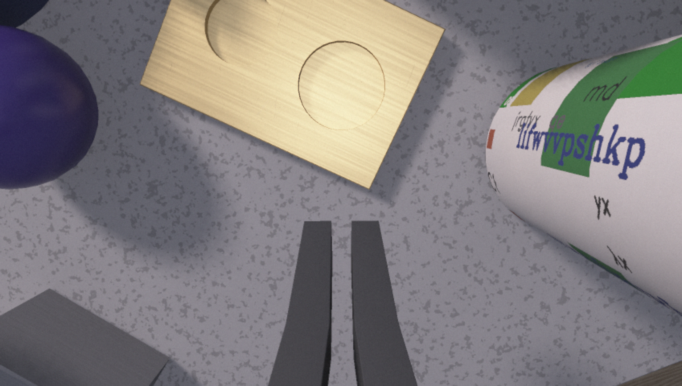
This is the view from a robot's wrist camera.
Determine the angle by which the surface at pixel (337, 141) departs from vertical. about 90°
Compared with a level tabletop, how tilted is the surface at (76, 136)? about 82°
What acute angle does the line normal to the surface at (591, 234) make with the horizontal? about 0°
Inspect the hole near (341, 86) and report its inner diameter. about 34 mm
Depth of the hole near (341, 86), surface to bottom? about 4 mm
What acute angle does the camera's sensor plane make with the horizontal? about 9°
